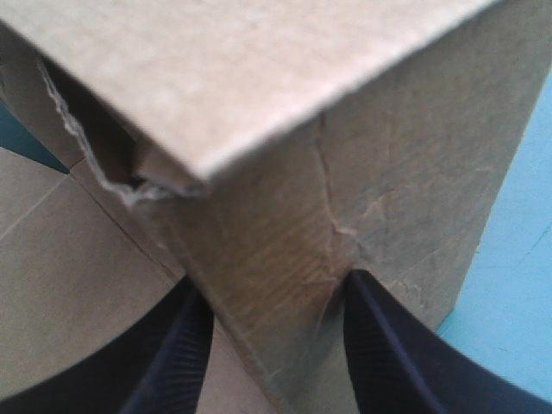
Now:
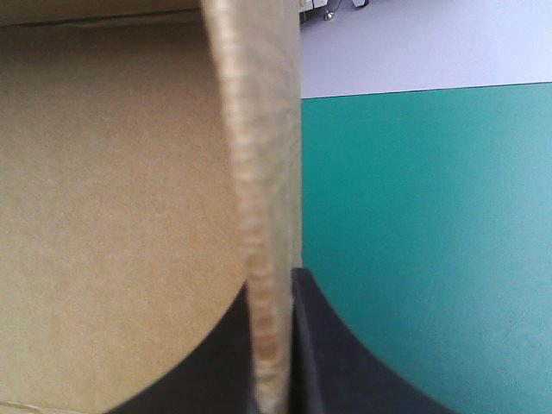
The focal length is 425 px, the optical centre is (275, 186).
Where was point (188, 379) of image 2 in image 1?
on the gripper
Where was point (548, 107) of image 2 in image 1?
out of view
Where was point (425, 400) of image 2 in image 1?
on the gripper
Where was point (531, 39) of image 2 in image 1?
out of view
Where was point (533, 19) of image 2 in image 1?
out of view
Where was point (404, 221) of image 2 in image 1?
out of view
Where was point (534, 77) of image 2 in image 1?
out of view
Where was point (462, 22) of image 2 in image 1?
out of view
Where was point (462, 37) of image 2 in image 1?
out of view
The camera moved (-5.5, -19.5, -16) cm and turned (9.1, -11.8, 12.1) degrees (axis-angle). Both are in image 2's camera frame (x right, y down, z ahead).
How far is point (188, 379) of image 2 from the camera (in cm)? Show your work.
Match in image 1: it moves with the camera, so can't triangulate
Depth: about 6.8 cm
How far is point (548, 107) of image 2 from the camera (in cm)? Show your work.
Match in image 1: out of view, so can't triangulate
Depth: about 52.7 cm
